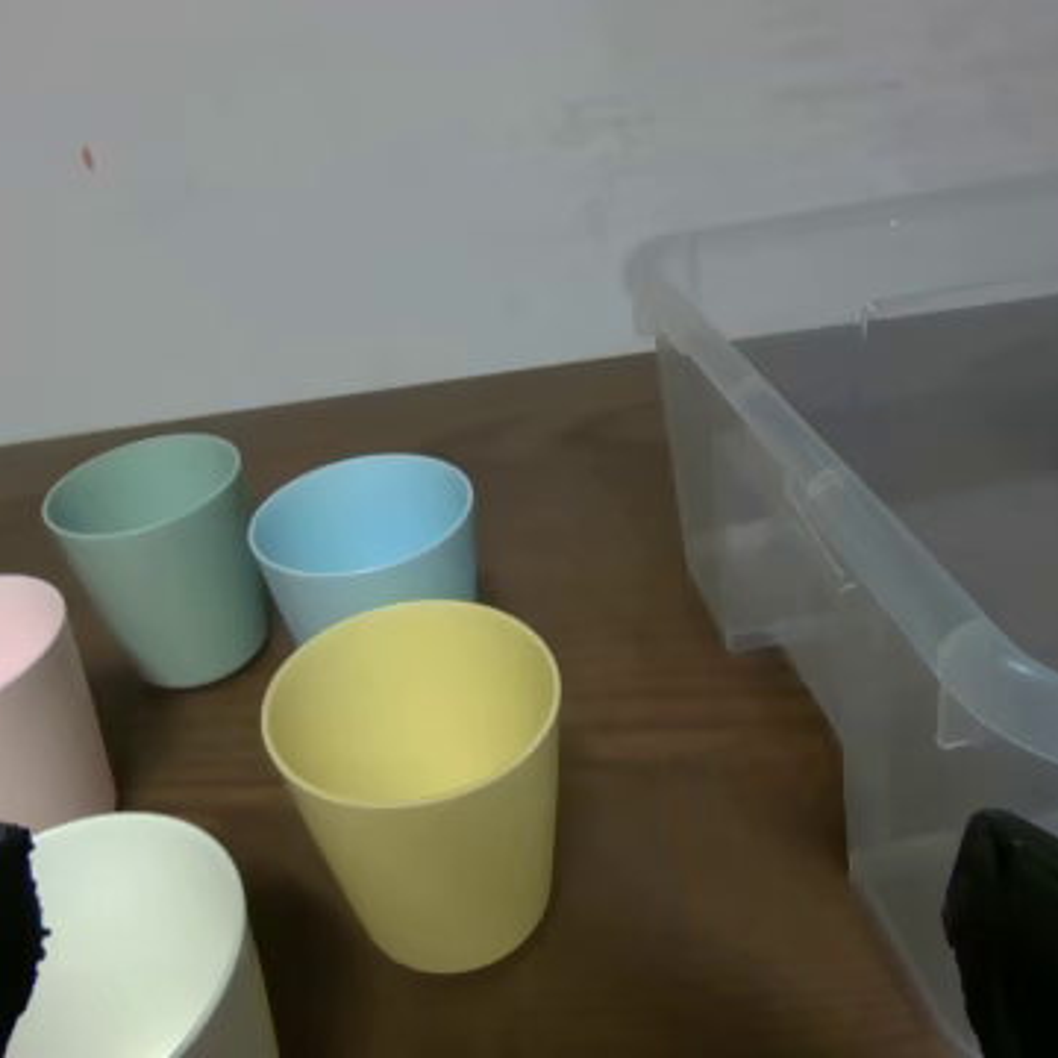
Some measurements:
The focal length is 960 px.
Operator: Width across the yellow cup seen at (412, 703), please. Give it in centimeters. Format: JSON
Robot: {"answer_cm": 6.8}
Operator: The length of the yellow cup seen at (412, 703) is what (centimeters)? Format: JSON
Robot: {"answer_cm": 9.9}
Operator: Give me the depth of the yellow cup seen at (412, 703). Give it in centimeters. Format: JSON
Robot: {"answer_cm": 28.5}
